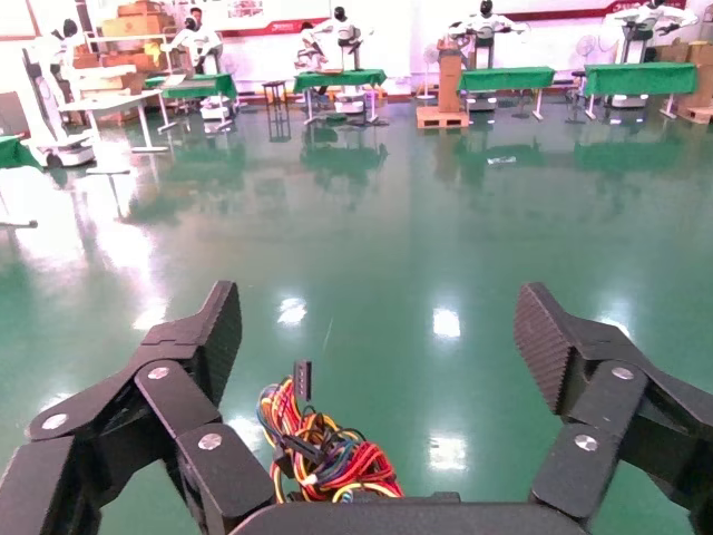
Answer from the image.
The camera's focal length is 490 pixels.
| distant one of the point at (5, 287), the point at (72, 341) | point at (5, 287) |
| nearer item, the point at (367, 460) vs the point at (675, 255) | point at (367, 460) |
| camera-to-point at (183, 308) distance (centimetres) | 247 |
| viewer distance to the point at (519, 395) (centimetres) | 186 |
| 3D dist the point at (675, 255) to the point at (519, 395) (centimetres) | 144 |
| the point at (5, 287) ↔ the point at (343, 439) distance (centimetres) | 315 |
